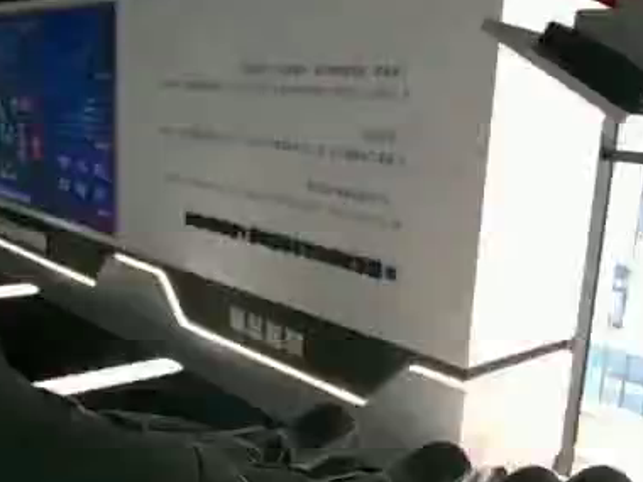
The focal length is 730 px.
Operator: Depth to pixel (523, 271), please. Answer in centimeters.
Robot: 317.0 centimeters
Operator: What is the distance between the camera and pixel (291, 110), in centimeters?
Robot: 376.4 centimeters
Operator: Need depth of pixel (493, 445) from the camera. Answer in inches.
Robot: 126.1 inches
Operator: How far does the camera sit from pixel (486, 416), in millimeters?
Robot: 3133 millimeters
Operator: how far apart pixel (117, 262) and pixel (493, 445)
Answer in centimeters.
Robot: 299.6 centimeters
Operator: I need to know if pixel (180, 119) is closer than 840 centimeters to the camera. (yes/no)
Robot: Yes
